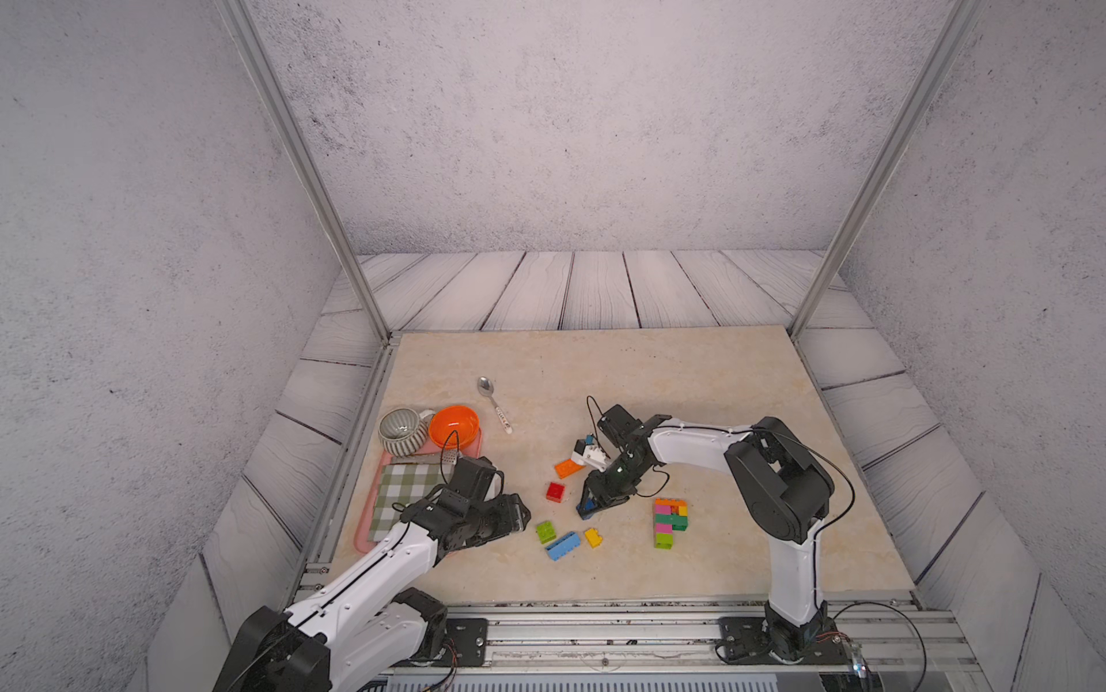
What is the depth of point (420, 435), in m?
0.96
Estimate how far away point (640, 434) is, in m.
0.72
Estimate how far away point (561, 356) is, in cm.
118.5
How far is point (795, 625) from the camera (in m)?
0.63
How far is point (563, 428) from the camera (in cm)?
103.7
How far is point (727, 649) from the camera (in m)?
0.73
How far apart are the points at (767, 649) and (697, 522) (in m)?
0.23
